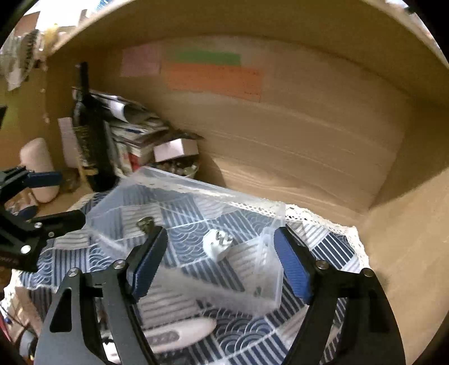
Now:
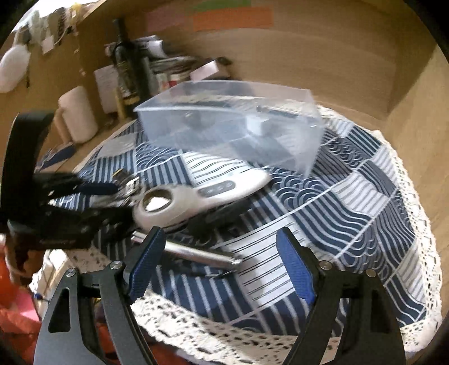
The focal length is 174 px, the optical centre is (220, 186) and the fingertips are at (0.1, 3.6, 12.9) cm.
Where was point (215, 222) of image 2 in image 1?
out of view
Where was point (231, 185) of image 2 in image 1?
[175, 336]
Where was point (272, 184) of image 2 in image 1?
[216, 330]
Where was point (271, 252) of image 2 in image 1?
out of view
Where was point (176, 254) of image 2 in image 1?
out of view
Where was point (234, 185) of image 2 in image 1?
[178, 337]
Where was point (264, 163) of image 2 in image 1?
[213, 303]
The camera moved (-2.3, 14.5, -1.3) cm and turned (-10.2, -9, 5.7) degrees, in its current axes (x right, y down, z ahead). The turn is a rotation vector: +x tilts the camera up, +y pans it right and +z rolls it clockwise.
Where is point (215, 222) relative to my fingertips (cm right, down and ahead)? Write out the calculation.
Same point in image 1: out of view, so can't triangulate
Depth by eye ≈ 14.8 cm
Right of the camera = (x − centre x) × depth / focal length = (215 − 220) × 14.8 / 174 = -0.4 cm
Down from the camera = (y − centre y) × depth / focal length = (222 − 186) × 14.8 / 174 = 3.1 cm
Offset = (right, down, depth) − fingertips = (-0.4, 3.1, 14.8) − (0.1, 3.6, 12.9) = (-0.5, -0.5, 1.9) cm
Between the fingers? no
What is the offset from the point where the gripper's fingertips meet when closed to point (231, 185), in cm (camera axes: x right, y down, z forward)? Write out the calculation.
Same point in image 1: (175, 336)
Lens distortion: too large to triangulate
Depth by eye ≈ 17.9 cm
Right of the camera = (x − centre x) × depth / focal length = (231 − 220) × 17.9 / 174 = 1.1 cm
Down from the camera = (y − centre y) × depth / focal length = (185 − 186) × 17.9 / 174 = -0.1 cm
Offset = (right, down, depth) − fingertips = (1.1, -0.1, 17.9) − (0.1, 3.6, 12.9) = (1.0, -3.7, 5.0) cm
Between the fingers? no
